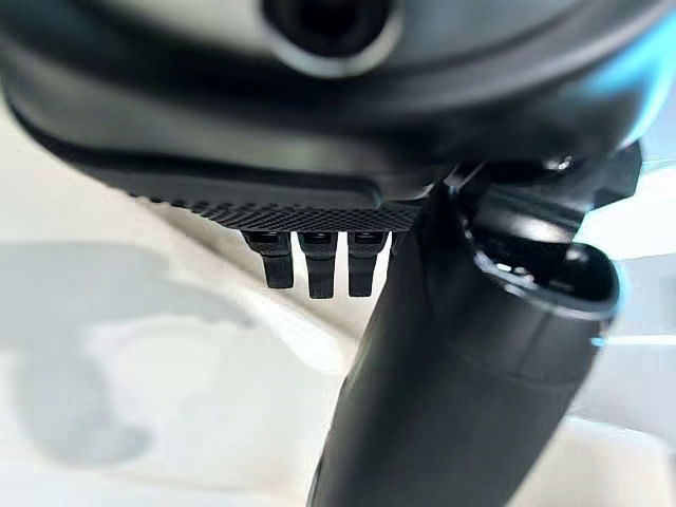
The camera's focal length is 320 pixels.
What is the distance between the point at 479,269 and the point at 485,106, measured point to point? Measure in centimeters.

3.1 cm

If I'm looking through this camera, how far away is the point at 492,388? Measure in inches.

2.9 in

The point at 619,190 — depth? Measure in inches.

2.9 in

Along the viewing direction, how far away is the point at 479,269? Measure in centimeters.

6.6 cm

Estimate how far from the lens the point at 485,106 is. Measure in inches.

2.1 in

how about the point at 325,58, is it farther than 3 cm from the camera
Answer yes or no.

Yes

